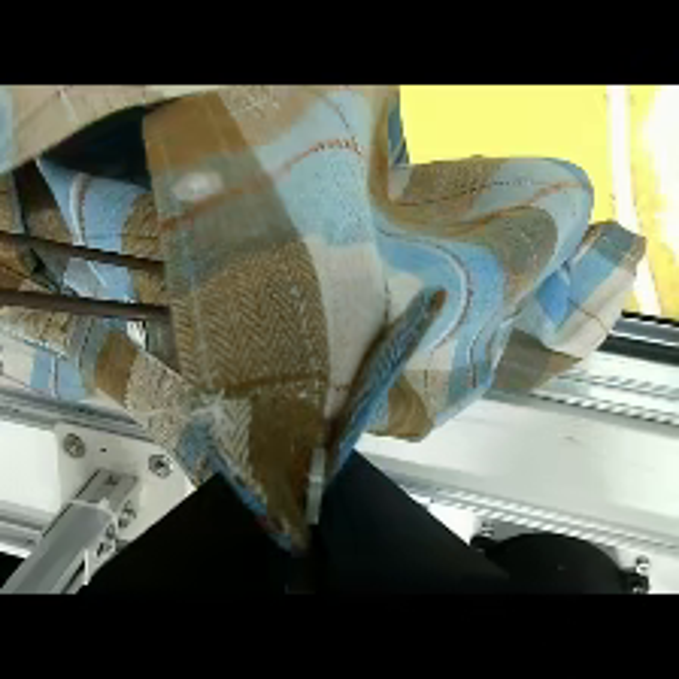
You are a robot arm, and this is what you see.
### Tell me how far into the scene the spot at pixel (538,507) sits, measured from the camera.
48.0 cm.

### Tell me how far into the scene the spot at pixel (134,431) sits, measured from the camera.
54.4 cm.

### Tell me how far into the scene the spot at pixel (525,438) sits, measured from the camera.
46.3 cm.

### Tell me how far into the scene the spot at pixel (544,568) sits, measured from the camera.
45.2 cm.

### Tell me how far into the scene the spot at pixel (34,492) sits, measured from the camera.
60.1 cm.

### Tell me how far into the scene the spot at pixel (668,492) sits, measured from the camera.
45.2 cm.

